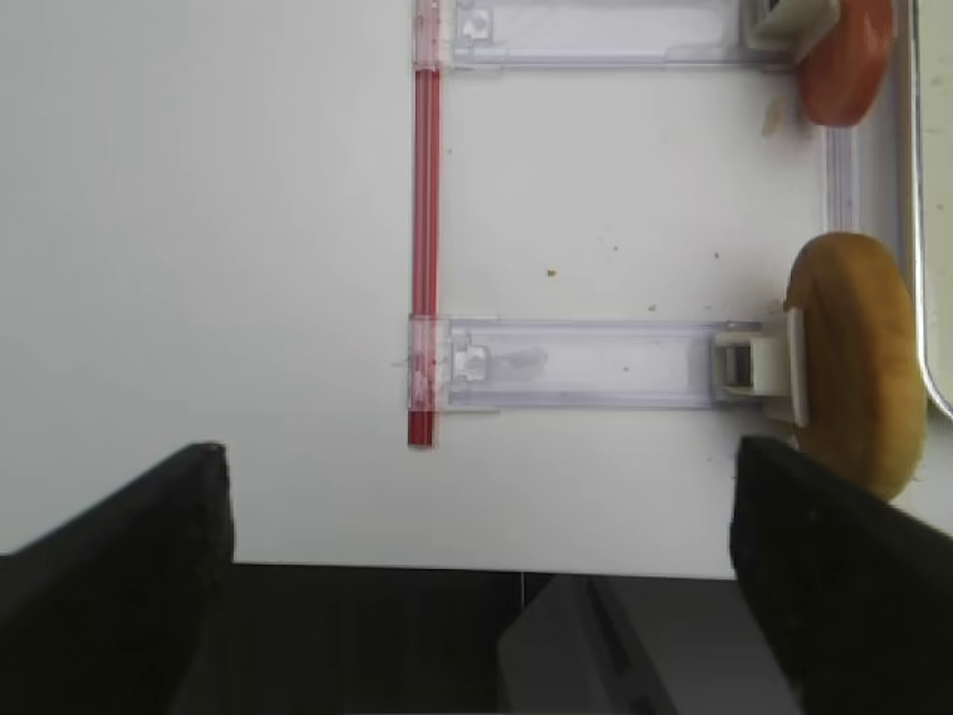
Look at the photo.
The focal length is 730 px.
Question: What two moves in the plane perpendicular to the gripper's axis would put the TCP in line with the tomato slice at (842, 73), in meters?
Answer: right: 0.122 meters, up: 0.058 meters

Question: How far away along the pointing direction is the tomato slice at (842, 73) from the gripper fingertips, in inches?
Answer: about 6.2 inches

